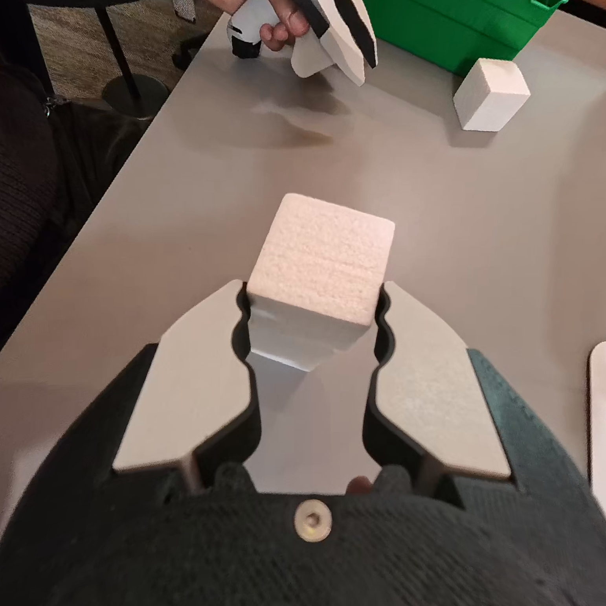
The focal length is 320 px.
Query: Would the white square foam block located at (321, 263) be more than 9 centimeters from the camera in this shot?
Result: yep
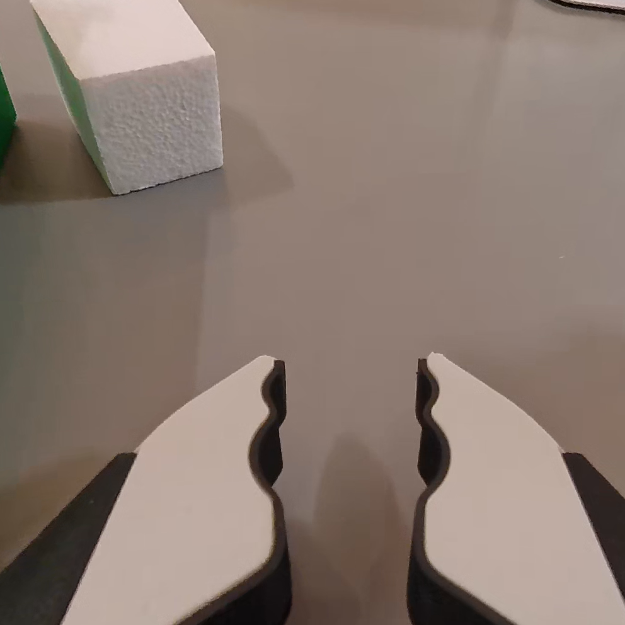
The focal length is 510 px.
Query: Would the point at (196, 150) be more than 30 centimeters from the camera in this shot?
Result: nope
